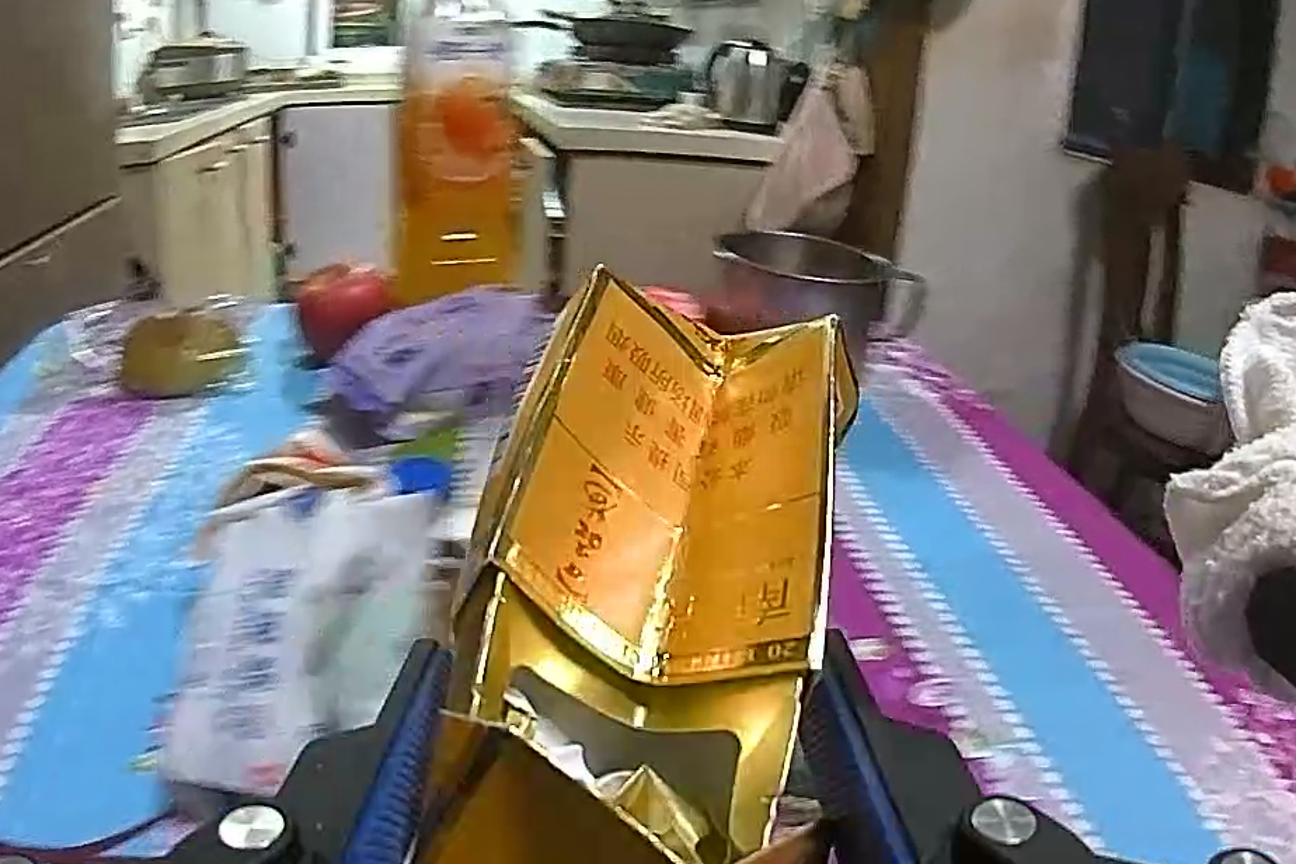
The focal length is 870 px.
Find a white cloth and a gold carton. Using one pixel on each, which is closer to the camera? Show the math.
White cloth: pixel (1289, 493), depth ≈ 9.7 cm
Gold carton: pixel (641, 601), depth ≈ 12.3 cm
Depths: 9.7 < 12.3
Answer: white cloth
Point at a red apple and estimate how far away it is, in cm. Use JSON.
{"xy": [338, 296], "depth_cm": 55.6}
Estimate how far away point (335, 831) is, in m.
0.074
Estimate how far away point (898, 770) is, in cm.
8.4
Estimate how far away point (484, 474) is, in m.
0.460
